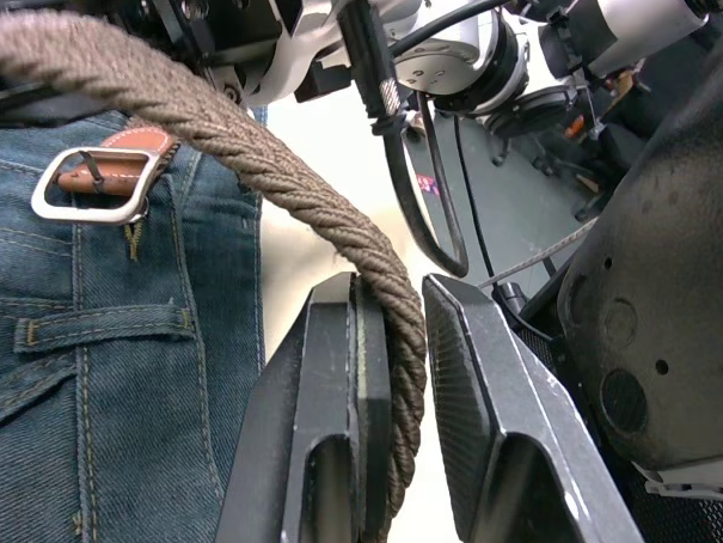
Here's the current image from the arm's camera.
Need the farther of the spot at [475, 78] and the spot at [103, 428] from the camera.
Of the spot at [475, 78] and the spot at [103, 428], the one with the larger depth is the spot at [475, 78].
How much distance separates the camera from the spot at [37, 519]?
Looking through the camera, the spot at [37, 519] is about 14.1 centimetres away.
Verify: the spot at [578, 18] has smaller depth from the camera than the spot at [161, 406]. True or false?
false
